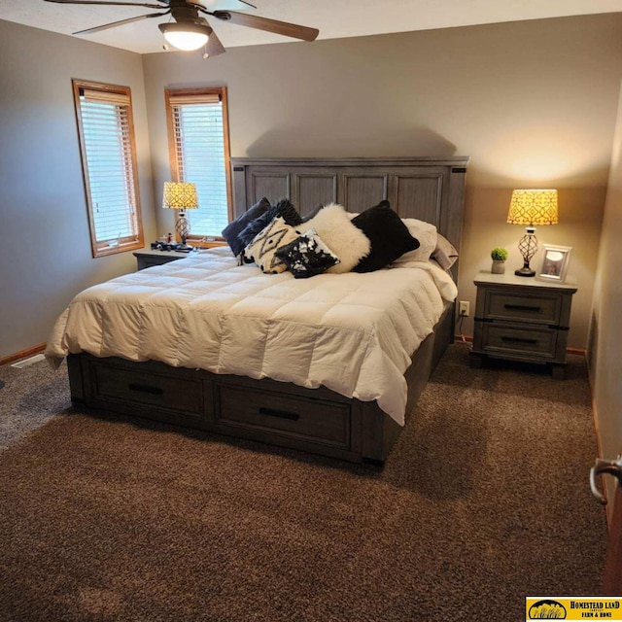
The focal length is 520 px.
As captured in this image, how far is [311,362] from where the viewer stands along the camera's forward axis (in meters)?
2.55

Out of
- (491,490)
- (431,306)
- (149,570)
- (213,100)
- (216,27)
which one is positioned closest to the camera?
(149,570)

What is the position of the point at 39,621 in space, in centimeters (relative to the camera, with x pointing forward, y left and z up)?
(174, 90, -103)

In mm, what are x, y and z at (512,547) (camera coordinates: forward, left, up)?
(2062, -793, -931)

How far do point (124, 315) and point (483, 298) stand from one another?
245 centimetres

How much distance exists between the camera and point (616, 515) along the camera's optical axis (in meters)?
1.16

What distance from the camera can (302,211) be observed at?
471 centimetres

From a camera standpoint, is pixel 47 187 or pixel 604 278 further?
pixel 47 187

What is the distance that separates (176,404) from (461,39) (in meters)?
3.36

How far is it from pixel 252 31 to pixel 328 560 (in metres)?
3.85

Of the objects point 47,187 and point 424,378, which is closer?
point 424,378

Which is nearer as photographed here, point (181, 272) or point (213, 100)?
point (181, 272)

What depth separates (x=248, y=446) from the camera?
2820 millimetres

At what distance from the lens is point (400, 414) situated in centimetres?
245

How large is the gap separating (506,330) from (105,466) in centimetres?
278

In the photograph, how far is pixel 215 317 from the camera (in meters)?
2.77

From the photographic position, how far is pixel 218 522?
2.22m

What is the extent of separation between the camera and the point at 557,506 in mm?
2309

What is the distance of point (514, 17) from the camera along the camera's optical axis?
371 centimetres

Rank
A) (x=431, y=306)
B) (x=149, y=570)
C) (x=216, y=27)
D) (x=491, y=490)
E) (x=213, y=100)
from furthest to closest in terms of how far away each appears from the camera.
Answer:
(x=213, y=100) > (x=216, y=27) > (x=431, y=306) > (x=491, y=490) > (x=149, y=570)

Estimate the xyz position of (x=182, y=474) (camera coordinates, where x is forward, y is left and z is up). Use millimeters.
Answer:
(2568, 631, -802)

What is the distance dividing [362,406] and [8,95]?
350 centimetres

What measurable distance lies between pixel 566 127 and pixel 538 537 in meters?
3.01
